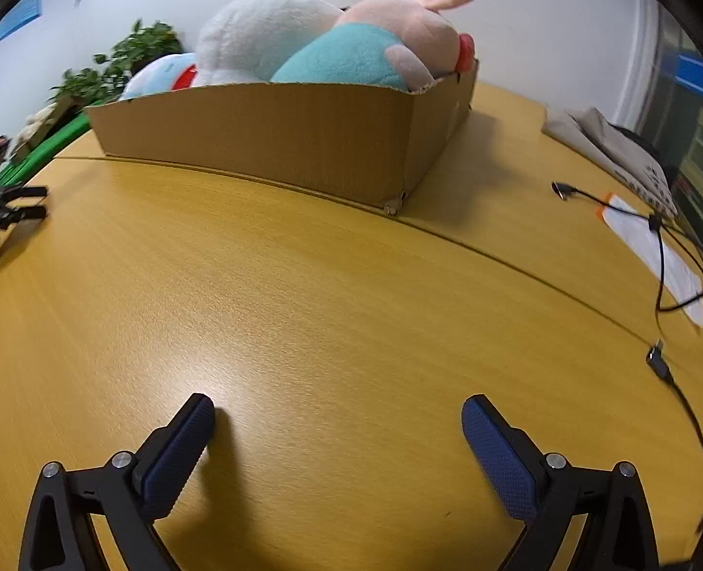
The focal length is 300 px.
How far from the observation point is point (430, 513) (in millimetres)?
78

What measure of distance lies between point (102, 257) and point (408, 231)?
0.667 feet

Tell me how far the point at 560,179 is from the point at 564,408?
0.26 m

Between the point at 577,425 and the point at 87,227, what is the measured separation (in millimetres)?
356

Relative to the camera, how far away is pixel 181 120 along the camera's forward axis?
6.66 inches

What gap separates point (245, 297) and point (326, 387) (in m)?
0.06

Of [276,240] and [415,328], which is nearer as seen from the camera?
[415,328]

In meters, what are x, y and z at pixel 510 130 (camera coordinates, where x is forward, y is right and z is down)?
(0.330, 0.220, -0.218)

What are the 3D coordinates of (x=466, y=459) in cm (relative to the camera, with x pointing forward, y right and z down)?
(9.1, 4.3, 6.3)

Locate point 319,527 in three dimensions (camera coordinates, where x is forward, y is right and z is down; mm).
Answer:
(75, -10, 80)

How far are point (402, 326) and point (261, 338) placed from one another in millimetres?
60

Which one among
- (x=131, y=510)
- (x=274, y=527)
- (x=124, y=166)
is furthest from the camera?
(x=124, y=166)

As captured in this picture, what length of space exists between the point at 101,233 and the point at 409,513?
261 millimetres

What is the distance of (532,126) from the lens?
0.37 meters

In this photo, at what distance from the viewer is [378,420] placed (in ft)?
0.33

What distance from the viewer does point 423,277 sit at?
0.478 feet

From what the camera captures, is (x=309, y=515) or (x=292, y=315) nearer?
(x=309, y=515)

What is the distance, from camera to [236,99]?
144mm

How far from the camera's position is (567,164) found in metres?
0.28

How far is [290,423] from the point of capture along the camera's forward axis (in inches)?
3.89

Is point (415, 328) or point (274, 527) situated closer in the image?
point (274, 527)

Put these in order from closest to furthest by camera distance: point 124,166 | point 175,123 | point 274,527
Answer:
point 274,527, point 175,123, point 124,166

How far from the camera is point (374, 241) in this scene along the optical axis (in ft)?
0.53
